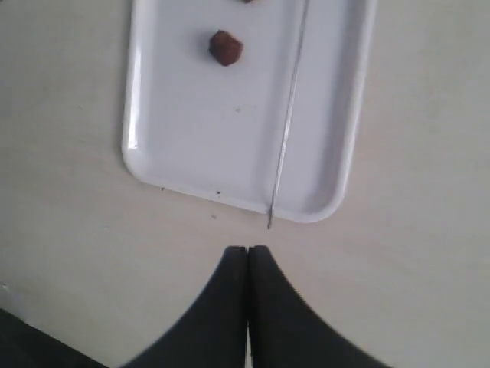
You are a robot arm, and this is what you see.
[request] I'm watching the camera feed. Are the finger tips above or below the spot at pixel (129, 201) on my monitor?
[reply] below
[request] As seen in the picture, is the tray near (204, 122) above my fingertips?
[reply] yes
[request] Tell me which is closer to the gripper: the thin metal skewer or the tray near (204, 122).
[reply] the thin metal skewer
